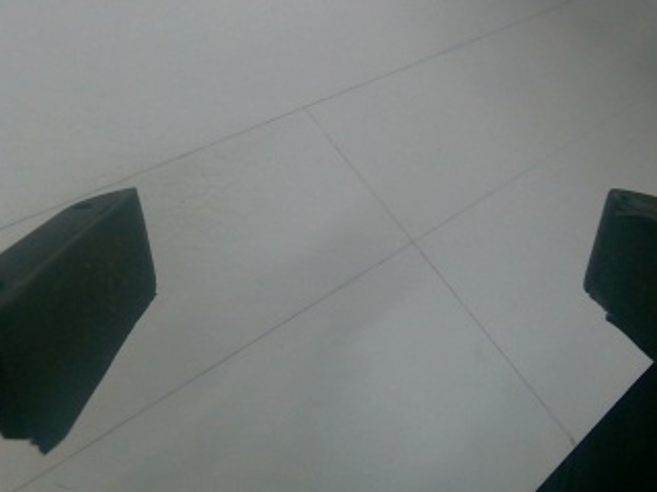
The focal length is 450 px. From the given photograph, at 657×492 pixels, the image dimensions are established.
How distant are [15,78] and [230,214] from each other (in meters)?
0.12

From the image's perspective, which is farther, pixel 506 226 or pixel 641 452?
pixel 506 226

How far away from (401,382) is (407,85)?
169 mm

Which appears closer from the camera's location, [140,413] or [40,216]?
[140,413]

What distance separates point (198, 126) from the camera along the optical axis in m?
0.22

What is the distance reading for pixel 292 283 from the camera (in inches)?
7.53

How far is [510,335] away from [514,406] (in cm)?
3.1

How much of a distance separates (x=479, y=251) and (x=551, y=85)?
0.463ft

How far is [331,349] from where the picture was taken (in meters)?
0.18

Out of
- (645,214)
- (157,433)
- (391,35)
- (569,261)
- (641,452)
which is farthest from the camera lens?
(391,35)

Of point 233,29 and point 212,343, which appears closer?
point 212,343

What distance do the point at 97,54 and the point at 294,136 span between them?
0.11 meters

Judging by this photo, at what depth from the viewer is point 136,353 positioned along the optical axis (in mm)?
168

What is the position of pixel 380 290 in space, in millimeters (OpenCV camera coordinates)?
(23, 19, 196)

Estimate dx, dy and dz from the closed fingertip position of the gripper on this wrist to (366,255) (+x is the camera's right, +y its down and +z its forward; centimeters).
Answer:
(1.0, 0.9, 9.6)

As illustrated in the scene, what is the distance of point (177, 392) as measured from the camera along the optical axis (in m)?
0.16

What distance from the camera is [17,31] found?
228 millimetres

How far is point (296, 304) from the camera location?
187mm

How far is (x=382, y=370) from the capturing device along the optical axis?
0.591 ft

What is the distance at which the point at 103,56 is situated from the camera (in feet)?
0.76

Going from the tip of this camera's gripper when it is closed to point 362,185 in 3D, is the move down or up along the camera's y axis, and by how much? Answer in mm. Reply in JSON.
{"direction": "up", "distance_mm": 25}

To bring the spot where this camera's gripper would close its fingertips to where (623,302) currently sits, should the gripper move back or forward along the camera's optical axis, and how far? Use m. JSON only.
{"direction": "back", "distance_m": 0.027}

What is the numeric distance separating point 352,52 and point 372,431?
207mm

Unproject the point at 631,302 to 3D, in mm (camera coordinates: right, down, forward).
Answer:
(55, 10, 78)

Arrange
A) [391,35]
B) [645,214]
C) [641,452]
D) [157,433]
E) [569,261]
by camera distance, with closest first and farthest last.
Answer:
[645,214] → [157,433] → [641,452] → [569,261] → [391,35]

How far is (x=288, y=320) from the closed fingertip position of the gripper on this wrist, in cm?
8.7

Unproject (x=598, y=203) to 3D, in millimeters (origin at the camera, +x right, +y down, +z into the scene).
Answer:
(149, -23, 240)
